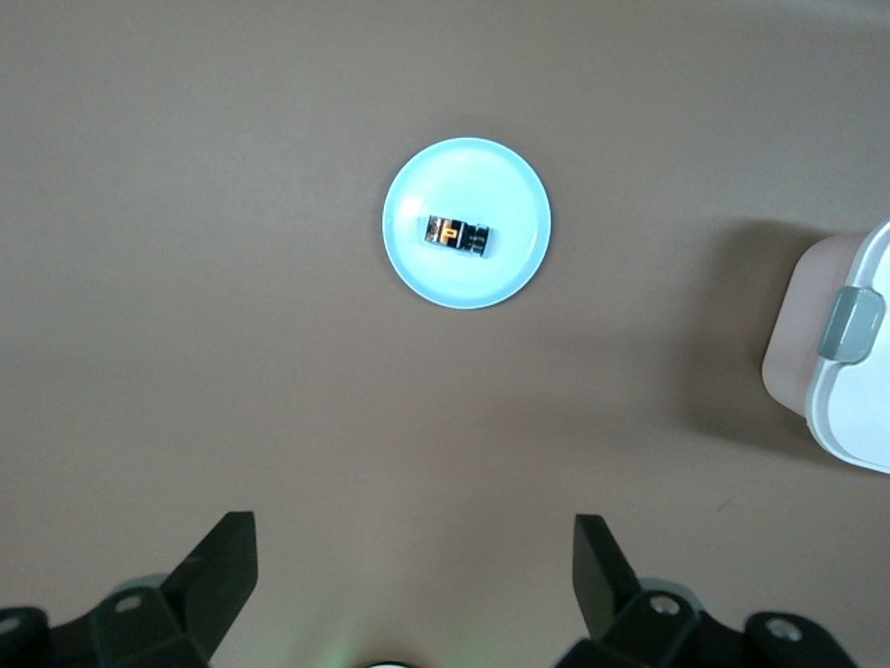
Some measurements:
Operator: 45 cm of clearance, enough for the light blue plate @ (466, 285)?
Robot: yes
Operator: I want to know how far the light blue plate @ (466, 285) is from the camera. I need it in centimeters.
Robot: It's about 61.8 cm away.
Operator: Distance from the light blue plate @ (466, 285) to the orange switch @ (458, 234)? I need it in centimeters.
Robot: approx 6.3 cm
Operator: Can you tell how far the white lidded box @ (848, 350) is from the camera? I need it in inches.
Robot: 18.2 in or so.
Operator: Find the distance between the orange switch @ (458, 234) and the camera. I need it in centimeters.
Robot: That's 58.3 cm.
